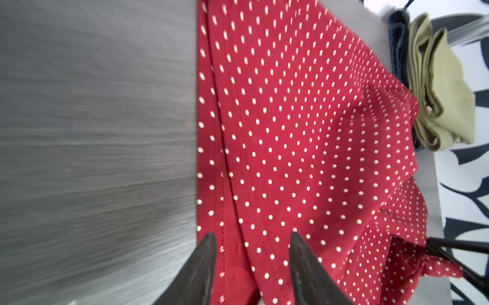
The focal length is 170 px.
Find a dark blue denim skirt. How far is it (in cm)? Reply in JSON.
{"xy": [398, 39], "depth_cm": 34.5}
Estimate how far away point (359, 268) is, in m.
0.206
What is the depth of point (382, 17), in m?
0.366
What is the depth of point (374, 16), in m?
0.318
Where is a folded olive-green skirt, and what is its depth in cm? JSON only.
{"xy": [444, 87], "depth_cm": 32.6}
